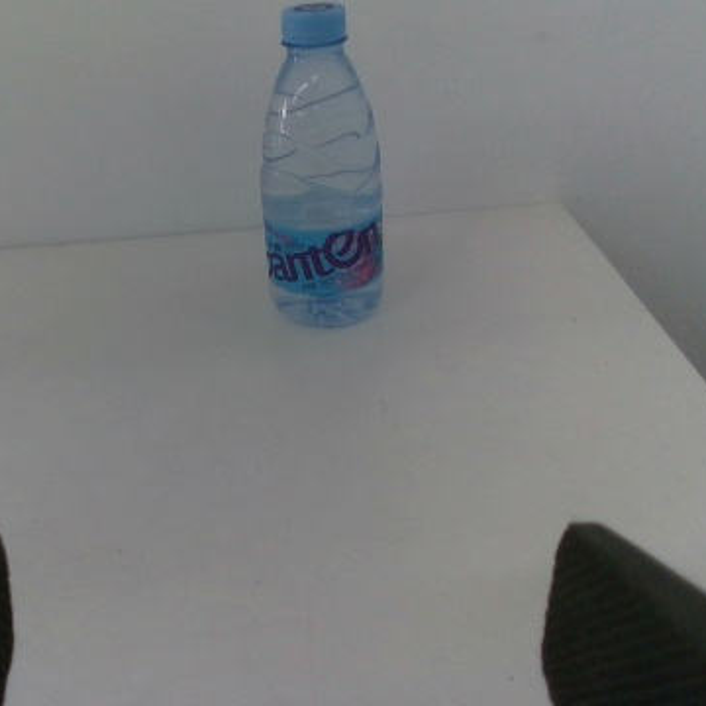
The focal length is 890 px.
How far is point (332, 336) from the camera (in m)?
0.490
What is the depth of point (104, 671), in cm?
30.6
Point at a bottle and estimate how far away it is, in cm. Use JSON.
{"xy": [320, 148], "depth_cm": 44.3}
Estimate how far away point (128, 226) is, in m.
0.636
